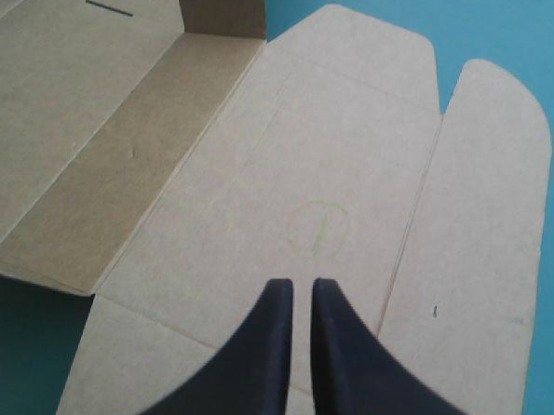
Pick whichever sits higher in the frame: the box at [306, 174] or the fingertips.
The box at [306, 174].
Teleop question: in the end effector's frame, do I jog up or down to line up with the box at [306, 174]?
Down.
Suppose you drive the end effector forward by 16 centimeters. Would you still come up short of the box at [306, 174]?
Yes.
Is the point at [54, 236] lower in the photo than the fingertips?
No.
